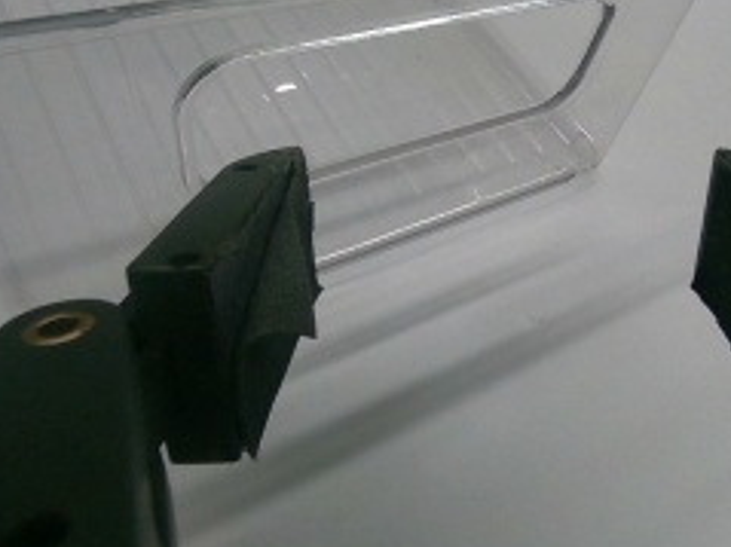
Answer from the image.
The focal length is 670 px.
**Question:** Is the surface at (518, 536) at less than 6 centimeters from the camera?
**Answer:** No

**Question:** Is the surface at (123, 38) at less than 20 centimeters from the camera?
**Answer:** Yes

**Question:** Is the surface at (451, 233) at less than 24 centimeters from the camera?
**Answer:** Yes

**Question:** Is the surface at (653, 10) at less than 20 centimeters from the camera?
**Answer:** Yes

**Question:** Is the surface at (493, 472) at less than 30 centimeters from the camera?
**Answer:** Yes

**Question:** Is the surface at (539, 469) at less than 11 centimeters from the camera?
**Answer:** No

